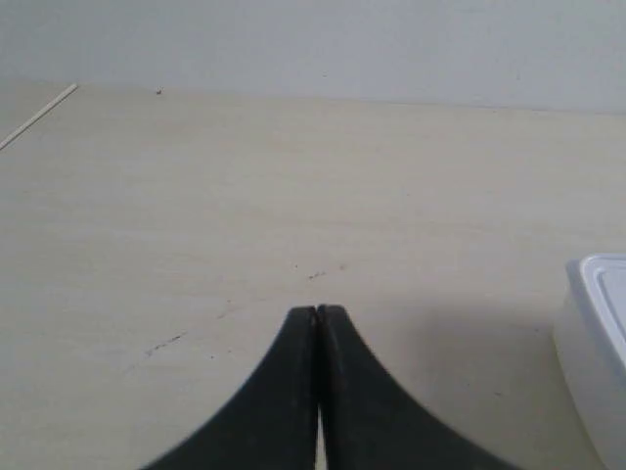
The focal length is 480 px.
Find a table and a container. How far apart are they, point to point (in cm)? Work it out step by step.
Table: at (245, 196), depth ≈ 47.2 cm
Container: at (597, 343), depth ≈ 26.2 cm
Gap in the image plane ≈ 23.4 cm
Depth gap = 47.2 - 26.2 = 21.0 cm
Total distance = sqrt(gap in the image plane^2 + depth gap^2) = sqrt(23.4^2 + 21.0^2) = 31.4 cm
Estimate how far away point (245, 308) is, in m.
0.352
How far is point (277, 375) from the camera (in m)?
0.084
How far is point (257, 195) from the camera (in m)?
0.474
